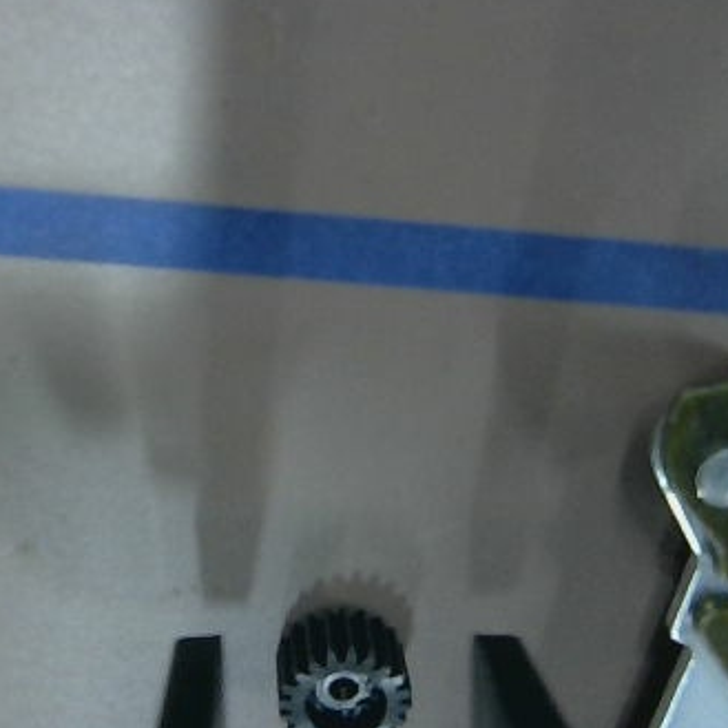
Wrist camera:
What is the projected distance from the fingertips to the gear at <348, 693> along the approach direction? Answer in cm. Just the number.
0.9
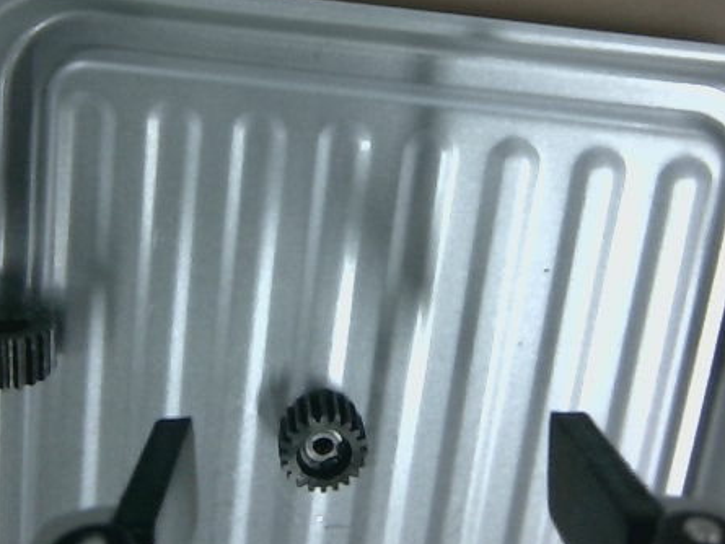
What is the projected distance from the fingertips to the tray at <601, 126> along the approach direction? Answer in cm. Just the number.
2.7
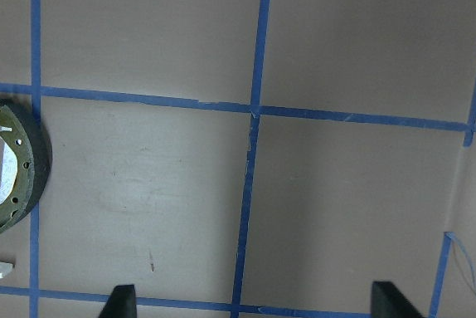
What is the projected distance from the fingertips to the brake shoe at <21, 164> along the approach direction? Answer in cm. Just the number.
25.4
